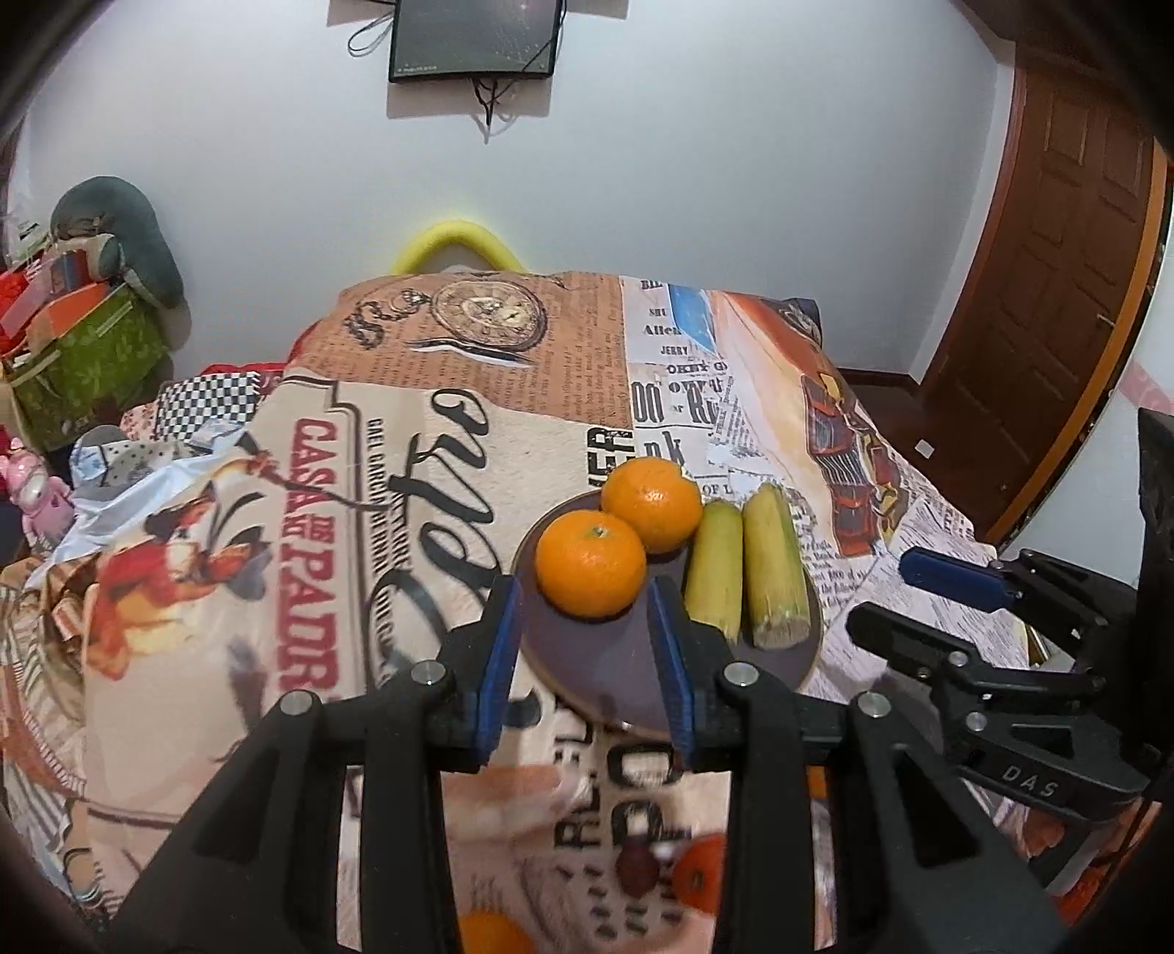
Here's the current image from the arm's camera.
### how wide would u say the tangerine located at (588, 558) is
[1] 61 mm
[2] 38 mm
[1] 61 mm

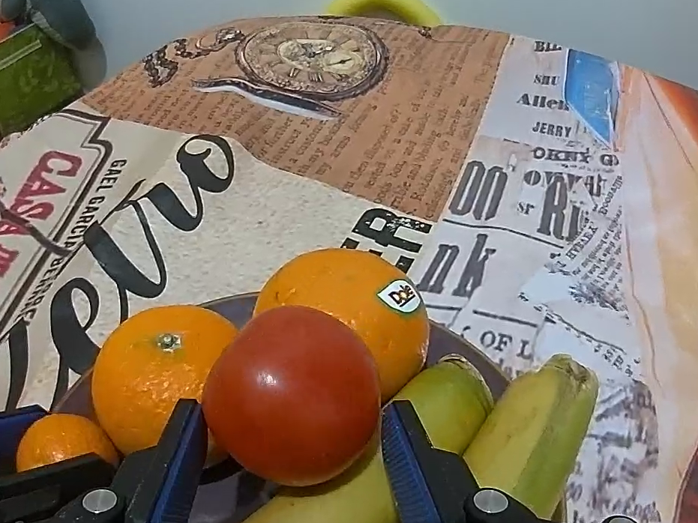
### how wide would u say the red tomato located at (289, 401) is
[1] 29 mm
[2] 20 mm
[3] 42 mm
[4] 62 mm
[3] 42 mm

